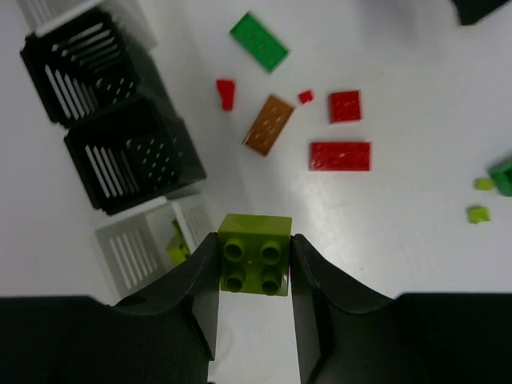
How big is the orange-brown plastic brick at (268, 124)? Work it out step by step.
True size ~ 6.3 cm
Endpoints: (254, 150), (282, 101)
Size in pixels = sqrt((282 - 254)**2 + (150 - 101)**2) = 56 px
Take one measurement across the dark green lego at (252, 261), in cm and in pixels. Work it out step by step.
True size ~ 3.6 cm
Endpoints: (250, 292), (255, 215)
Size in pixels = sqrt((255 - 250)**2 + (292 - 215)**2) = 77 px
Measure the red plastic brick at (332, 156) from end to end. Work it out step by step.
True size ~ 6.4 cm
Endpoints: (310, 156), (370, 156)
Size in pixels = 370 - 310 = 60 px
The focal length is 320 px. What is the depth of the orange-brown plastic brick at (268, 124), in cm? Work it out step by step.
Distance from the camera = focal length * true size / size in pixels = 320 * 6.3 / 56 = 36.0 cm
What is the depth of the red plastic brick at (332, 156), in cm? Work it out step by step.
Distance from the camera = focal length * true size / size in pixels = 320 * 6.4 / 60 = 34.1 cm
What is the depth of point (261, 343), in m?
0.375
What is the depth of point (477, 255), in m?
0.354
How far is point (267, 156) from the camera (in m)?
0.360
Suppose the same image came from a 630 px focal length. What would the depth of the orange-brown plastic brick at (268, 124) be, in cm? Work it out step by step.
Distance from the camera = focal length * true size / size in pixels = 630 * 6.3 / 56 = 70.9 cm
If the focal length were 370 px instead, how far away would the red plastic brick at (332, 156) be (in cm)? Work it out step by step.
Distance from the camera = focal length * true size / size in pixels = 370 * 6.4 / 60 = 39.5 cm
